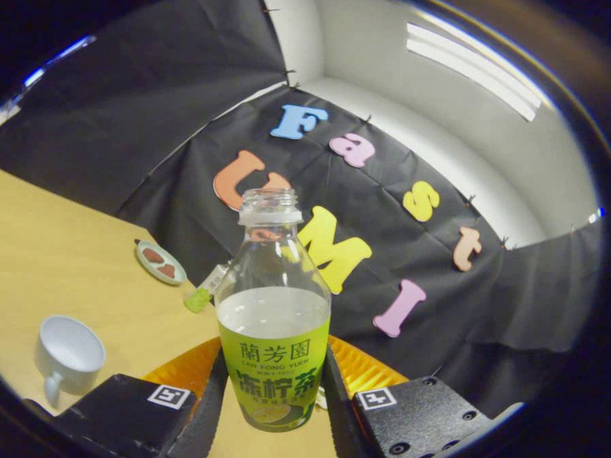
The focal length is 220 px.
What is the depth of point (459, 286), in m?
0.760
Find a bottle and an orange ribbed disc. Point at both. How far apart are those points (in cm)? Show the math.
Bottle: pixel (274, 291), depth: about 9.8 cm
Orange ribbed disc: pixel (368, 375), depth: about 8.4 cm
Difference in the image plane: about 6.8 cm
Depth difference = 9.8 - 8.4 = 1.4 cm
Straight-line distance = sqrt(difference in the image plane^2 + depth difference^2) = sqrt(6.8^2 + 1.4^2) = 6.9 cm
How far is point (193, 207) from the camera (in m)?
0.884
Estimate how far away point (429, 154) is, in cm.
100.0
